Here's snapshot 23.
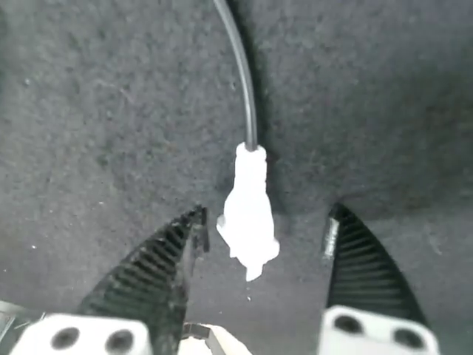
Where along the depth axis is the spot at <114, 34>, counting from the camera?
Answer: Approx. 3.5 inches
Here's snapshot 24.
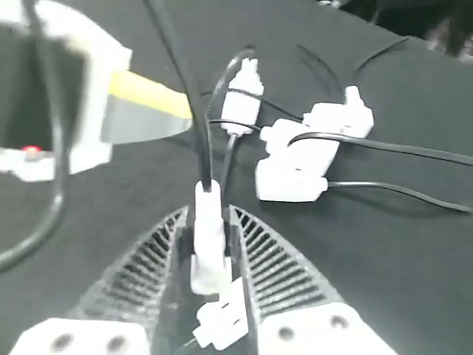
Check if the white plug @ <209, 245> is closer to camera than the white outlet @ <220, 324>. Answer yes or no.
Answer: Yes
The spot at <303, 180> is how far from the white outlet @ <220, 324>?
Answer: Approx. 4.8 inches
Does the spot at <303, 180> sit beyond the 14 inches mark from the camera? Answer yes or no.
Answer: No
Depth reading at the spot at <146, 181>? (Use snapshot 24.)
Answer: Approx. 11.0 inches
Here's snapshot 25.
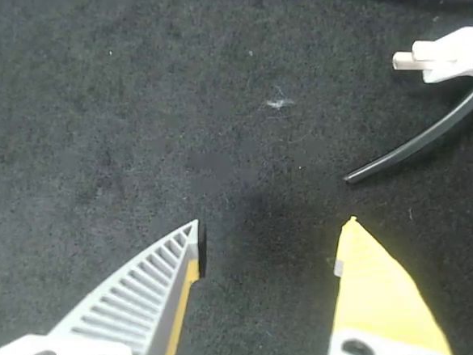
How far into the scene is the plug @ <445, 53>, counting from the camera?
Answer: Approx. 5.0 inches
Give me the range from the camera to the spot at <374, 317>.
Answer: Approx. 3.2 inches
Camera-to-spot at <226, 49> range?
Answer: Approx. 5.7 inches
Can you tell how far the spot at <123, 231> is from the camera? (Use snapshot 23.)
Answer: Approx. 5.8 inches
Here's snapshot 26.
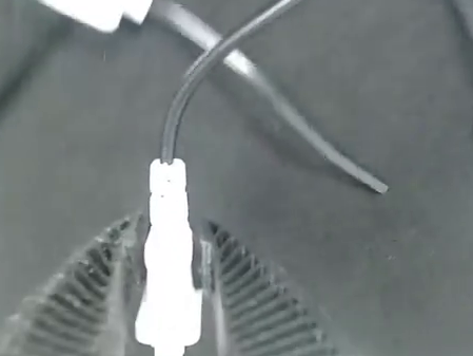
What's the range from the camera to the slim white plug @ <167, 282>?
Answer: Approx. 4.9 inches
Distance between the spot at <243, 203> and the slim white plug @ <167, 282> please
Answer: Approx. 3.1 inches
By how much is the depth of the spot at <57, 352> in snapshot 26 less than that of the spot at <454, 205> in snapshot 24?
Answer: 8.0 inches
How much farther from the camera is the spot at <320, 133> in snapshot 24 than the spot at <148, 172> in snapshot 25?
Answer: 2.8 inches
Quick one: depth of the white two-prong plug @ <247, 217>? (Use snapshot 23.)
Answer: Approx. 4.5 inches
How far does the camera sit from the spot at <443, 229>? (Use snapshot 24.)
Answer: Approx. 10.9 inches
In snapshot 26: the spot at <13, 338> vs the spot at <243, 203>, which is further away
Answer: The spot at <243, 203>
